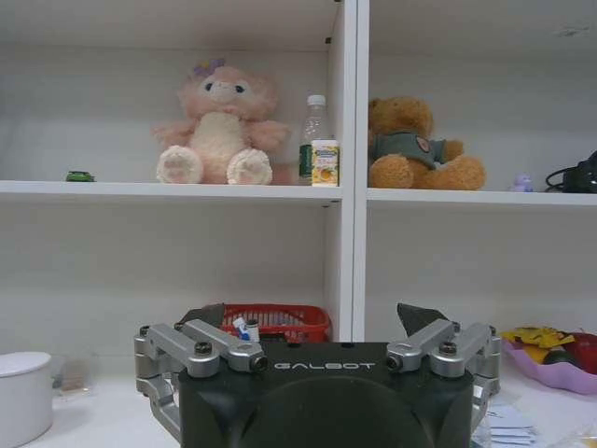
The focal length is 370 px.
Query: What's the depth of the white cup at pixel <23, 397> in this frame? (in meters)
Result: 0.461
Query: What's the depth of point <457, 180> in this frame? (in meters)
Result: 0.606
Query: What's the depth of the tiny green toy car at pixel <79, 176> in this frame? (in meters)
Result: 0.594
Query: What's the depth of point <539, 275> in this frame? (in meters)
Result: 0.813
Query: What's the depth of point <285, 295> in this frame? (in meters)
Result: 0.798
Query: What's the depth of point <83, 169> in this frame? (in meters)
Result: 0.785
